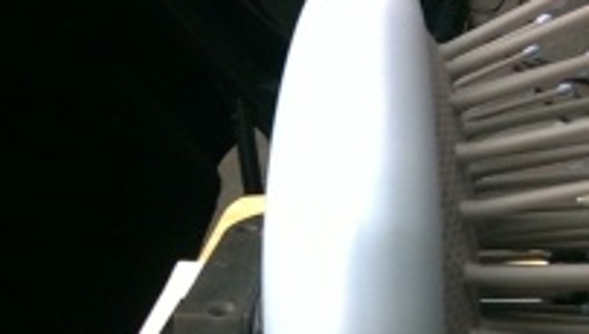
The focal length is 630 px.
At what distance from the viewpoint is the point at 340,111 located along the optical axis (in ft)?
0.22

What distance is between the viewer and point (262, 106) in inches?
64.03

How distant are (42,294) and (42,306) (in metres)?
0.02

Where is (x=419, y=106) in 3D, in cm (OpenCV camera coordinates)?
(1.4, -0.7, 6.8)

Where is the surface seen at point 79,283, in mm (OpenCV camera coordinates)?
(-440, 243, 1351)

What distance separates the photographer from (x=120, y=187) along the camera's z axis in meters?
1.45

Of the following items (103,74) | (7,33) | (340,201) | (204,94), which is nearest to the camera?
(340,201)

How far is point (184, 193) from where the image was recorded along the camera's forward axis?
1618mm

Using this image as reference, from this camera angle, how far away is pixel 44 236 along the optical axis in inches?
51.10

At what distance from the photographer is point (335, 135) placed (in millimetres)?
66

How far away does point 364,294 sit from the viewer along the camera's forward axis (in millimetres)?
60

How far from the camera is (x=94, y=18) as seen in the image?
141.6cm

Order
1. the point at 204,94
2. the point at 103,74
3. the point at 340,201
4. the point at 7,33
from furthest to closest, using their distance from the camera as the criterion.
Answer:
the point at 204,94 > the point at 103,74 > the point at 7,33 > the point at 340,201

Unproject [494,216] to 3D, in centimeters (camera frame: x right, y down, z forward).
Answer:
(2.6, 0.6, 8.0)

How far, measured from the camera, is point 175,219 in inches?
62.40

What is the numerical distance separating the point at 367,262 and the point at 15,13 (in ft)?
4.43

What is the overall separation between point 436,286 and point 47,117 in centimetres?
135.4

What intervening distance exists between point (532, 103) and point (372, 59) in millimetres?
29

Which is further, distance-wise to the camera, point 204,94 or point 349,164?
point 204,94

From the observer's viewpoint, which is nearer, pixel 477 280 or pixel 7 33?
pixel 477 280

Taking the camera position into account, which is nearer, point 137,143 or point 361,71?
point 361,71

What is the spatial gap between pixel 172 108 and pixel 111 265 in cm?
41.5
